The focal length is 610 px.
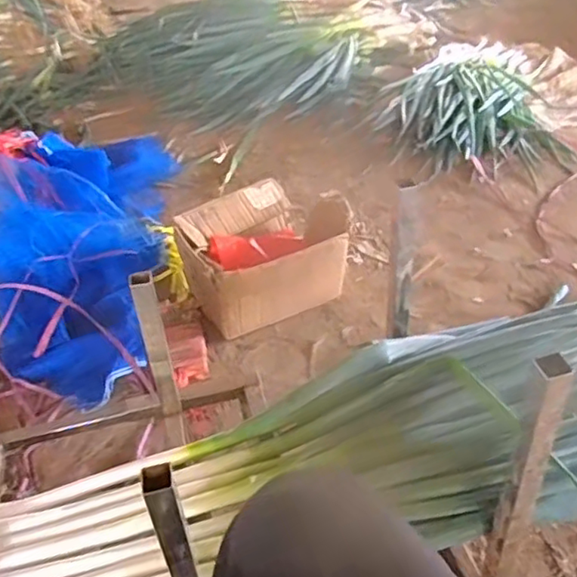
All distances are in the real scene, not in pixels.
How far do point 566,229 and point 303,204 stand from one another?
0.729 m

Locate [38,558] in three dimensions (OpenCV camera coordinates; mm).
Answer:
(-300, 324, 727)

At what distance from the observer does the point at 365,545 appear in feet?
1.267

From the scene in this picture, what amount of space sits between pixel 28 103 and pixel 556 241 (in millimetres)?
2072

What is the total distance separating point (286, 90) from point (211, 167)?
1.796ft

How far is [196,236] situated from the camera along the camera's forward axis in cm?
134.1

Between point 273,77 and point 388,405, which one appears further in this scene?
point 273,77

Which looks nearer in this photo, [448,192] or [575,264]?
[575,264]

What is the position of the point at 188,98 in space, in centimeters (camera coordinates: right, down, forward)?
(-39.5, -75.0, 238.3)

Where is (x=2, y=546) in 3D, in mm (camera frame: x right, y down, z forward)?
(-343, 309, 725)

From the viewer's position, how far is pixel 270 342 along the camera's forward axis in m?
1.284

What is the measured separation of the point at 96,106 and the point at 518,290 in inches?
72.94

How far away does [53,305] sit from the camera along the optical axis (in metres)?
1.319

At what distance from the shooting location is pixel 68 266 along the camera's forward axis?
1356 millimetres

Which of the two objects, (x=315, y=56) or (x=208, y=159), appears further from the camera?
(x=315, y=56)

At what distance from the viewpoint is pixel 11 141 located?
1695 millimetres

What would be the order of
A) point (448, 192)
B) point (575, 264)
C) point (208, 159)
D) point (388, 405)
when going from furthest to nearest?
point (208, 159)
point (448, 192)
point (575, 264)
point (388, 405)

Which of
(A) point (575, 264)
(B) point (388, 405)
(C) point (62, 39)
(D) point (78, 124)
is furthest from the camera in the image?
(C) point (62, 39)

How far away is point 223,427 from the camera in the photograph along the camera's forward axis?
1130mm

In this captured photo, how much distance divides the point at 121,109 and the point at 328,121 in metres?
0.859

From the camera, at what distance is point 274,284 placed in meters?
1.260

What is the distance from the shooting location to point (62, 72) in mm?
2629

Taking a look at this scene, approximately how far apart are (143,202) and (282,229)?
0.528 meters
